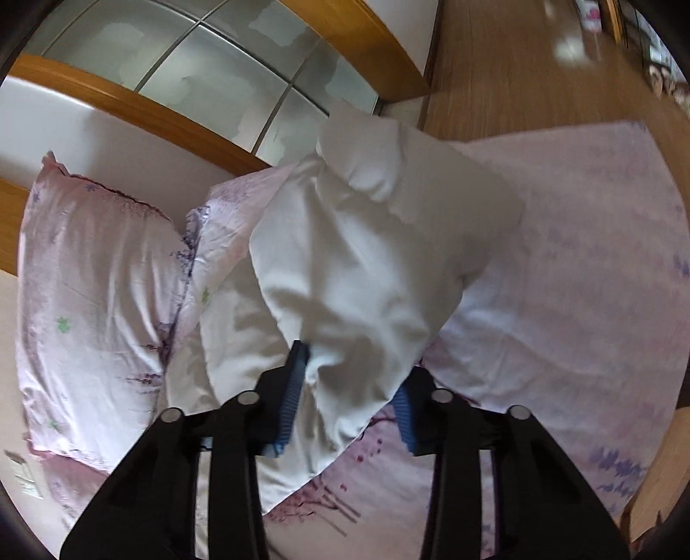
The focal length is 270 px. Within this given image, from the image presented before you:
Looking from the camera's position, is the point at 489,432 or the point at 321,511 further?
the point at 321,511

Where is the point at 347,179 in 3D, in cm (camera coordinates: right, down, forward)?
(0.2, -4.4, 10.8)

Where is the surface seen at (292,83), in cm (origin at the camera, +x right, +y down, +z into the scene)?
(-19.9, -77.3, 80.9)

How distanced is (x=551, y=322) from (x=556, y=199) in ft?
0.174

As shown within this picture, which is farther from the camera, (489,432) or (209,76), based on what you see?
(209,76)

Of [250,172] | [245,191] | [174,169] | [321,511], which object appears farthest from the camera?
[250,172]

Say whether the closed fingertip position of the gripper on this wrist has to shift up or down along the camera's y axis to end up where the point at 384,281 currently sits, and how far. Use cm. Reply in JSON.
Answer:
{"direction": "up", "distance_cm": 3.7}

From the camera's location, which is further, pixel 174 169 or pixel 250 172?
pixel 250 172

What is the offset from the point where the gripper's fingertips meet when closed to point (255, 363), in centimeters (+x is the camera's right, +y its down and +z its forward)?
(-5.3, 1.1, 1.8)

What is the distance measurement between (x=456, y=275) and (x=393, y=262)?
22 mm

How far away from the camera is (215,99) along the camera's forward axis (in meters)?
0.624

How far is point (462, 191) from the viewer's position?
0.264ft

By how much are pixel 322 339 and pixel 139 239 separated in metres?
0.342

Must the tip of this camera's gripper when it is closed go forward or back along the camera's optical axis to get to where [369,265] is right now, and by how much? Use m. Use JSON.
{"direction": "back", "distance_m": 0.031}

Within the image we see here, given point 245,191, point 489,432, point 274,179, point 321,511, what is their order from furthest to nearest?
point 245,191 → point 274,179 → point 321,511 → point 489,432

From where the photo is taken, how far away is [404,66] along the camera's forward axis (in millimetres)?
789

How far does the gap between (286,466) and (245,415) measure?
0.071m

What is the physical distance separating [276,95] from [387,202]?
977 millimetres

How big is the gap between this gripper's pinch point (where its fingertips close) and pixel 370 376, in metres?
0.033

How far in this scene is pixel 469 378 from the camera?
0.323 feet

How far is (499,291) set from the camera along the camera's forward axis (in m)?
0.098

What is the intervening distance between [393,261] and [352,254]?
20mm

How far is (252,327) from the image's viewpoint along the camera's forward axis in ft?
0.525

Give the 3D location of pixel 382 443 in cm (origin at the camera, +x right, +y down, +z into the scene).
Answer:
(1.9, 8.0, 11.5)

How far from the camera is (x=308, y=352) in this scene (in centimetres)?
11.7

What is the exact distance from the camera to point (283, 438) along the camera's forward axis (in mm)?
71

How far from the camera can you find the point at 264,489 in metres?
0.117
